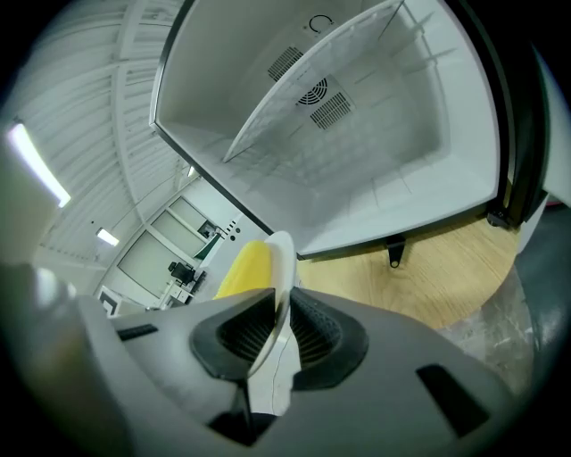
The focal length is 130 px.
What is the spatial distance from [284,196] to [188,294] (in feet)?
16.639

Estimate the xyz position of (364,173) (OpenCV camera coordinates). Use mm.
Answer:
(206, -135, 303)

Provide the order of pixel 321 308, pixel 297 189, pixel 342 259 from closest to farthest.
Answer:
pixel 321 308, pixel 342 259, pixel 297 189

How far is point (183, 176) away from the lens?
3942mm

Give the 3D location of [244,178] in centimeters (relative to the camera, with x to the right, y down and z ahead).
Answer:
(-8.1, -9.7, 25.6)

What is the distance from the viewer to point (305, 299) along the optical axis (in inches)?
3.49

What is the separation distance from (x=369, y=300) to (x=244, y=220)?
113.99 inches

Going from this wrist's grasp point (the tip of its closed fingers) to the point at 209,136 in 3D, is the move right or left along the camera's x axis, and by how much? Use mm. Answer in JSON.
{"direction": "left", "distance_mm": 144}

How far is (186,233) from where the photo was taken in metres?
4.597

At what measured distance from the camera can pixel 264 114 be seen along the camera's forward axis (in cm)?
17.5

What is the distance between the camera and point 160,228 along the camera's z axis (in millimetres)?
3928

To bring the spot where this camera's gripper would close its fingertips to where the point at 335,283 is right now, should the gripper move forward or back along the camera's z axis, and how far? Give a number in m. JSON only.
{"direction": "forward", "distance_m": 0.145}

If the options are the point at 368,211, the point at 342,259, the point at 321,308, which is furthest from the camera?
the point at 342,259

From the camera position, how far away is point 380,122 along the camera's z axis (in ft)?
0.701

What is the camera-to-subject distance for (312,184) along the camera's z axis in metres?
0.398

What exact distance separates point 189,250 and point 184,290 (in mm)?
1556

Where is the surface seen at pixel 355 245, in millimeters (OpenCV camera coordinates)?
(129, 35, 226)

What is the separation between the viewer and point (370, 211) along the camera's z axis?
231 mm

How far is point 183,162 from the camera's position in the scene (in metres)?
3.458

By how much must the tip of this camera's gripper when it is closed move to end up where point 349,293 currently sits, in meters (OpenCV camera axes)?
(0.125, 0.068, 0.110)

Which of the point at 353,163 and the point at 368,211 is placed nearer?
the point at 368,211

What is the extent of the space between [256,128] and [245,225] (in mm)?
2755

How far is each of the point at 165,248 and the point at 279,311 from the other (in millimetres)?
5603

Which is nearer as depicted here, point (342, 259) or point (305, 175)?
point (342, 259)

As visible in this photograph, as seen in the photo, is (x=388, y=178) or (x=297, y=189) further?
(x=297, y=189)

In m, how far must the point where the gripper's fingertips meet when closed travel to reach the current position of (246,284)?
0.033

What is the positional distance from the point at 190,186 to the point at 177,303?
4.607 m
